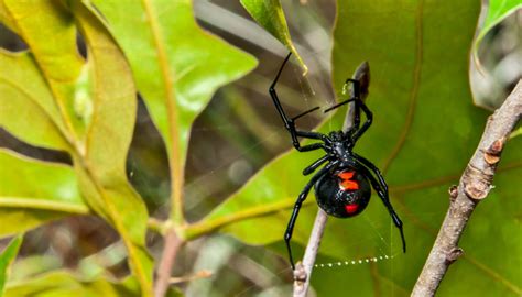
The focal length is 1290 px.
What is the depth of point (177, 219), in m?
0.18
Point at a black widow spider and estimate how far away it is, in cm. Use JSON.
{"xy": [339, 167], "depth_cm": 18.3}
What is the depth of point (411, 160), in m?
0.17
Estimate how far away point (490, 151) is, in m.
0.13
